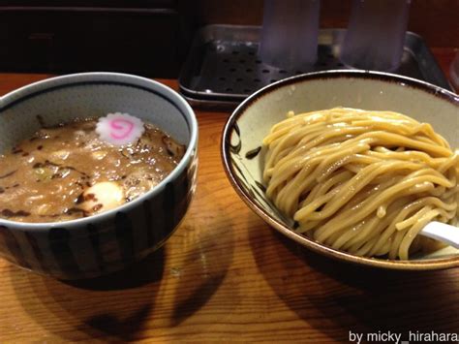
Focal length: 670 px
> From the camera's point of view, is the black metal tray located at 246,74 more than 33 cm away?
yep
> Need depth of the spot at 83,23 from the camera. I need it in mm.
roughly 738 mm
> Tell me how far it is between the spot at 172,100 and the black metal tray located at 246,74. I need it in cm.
roughly 24.2 cm
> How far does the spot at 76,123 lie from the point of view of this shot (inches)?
roughly 22.5 in
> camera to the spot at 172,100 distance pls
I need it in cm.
roughly 54.1 cm
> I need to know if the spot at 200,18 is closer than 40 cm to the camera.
nope
